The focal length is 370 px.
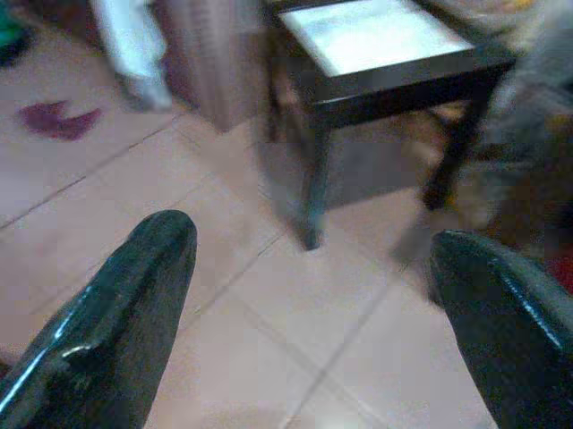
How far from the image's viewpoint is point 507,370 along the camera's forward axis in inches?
2.76

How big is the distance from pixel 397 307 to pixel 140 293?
2.536 feet

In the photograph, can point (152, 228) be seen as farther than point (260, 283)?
No

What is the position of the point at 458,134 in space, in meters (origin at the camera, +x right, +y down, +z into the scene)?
(0.369, -0.175, 0.779)

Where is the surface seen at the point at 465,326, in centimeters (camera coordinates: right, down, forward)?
(4.2, 2.7, 8.5)

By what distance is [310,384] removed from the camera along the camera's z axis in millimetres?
682

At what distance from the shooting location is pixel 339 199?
3.059 feet

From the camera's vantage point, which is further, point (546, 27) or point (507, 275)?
point (546, 27)

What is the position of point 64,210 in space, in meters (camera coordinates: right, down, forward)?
(-0.558, -0.011, 0.890)

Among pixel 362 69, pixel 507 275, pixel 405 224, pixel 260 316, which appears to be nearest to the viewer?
pixel 507 275

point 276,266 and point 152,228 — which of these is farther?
point 276,266

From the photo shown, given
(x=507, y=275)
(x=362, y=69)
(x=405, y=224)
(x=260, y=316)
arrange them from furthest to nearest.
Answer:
(x=405, y=224) > (x=260, y=316) > (x=362, y=69) > (x=507, y=275)

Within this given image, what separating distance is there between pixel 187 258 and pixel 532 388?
7.9cm

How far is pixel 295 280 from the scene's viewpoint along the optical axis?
803mm

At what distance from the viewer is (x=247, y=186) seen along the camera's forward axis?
3.119 ft

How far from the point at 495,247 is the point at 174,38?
44.37 inches

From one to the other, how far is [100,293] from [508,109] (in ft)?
3.151

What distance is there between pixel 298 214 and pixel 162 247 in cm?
82.7

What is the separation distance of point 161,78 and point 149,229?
1.187 m

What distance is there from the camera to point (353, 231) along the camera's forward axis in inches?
34.42

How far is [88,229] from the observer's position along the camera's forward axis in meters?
0.858

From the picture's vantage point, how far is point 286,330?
0.741 m

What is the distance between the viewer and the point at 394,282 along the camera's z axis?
0.801 m
